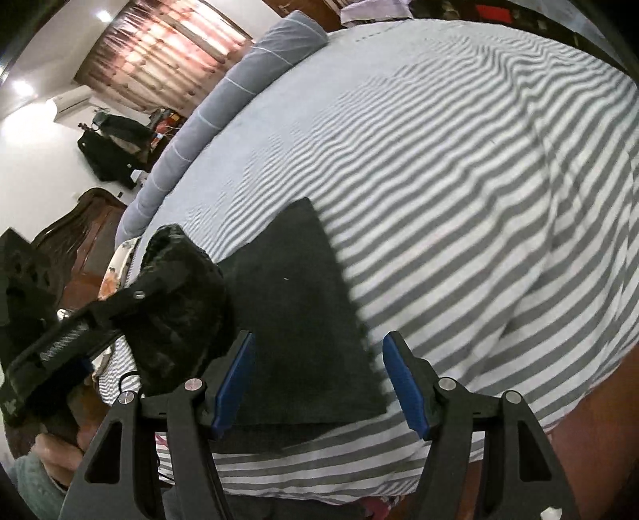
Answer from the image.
Q: is the point at (270, 315) more distant from the lens than the point at (347, 147)
True or false?
A: false
Q: Could you estimate how far the point @ (116, 264) is from the camera?
A: 843 millimeters
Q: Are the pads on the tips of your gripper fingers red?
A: No, the pads on the gripper fingers are blue.
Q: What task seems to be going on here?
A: A piece of black cloth seems to be being folded or spread out on a bed.
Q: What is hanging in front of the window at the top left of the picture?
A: A patterned curtain
Q: Camera distance of the point at (344, 317)?
A: 167 millimeters
Q: Less than 80 millimeters from the camera: is that where the striped bed @ (479, 200) is? True or false?
A: false
